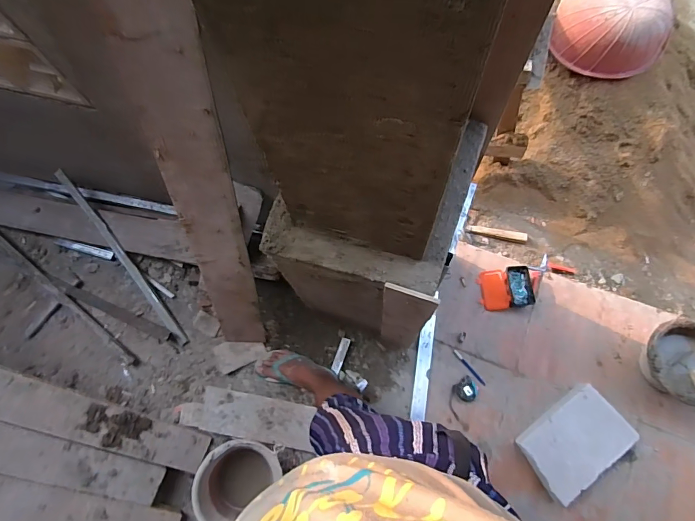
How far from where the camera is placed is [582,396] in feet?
4.293

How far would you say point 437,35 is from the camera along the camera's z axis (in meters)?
0.291

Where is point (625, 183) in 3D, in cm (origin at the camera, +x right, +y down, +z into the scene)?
(100.3, -28.1, 151.9)

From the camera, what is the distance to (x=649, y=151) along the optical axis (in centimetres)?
148.3

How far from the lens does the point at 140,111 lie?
67.5 cm

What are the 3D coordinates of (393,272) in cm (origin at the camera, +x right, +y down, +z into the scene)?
(8.1, 2.2, 74.4)

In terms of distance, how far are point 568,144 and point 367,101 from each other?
4.594 ft

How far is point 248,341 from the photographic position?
1340 millimetres

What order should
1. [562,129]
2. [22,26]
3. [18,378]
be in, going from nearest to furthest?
[22,26] < [18,378] < [562,129]

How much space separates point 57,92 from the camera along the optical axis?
3.273ft

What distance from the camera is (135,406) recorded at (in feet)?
4.425

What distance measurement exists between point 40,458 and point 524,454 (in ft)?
4.541

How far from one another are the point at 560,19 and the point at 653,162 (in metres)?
0.602

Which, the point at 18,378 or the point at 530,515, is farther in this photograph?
the point at 530,515

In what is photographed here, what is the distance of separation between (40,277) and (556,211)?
1928mm

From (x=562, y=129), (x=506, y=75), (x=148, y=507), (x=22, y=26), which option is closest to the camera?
(x=506, y=75)

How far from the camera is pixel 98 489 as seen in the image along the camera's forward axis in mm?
1102

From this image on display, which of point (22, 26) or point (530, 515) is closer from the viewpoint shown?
point (22, 26)

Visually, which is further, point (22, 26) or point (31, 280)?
point (31, 280)

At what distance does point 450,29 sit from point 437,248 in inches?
19.31

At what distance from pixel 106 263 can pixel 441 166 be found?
1470 mm

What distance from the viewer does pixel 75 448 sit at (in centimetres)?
108.3

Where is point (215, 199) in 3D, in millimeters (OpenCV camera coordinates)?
(-274, -126, 833)
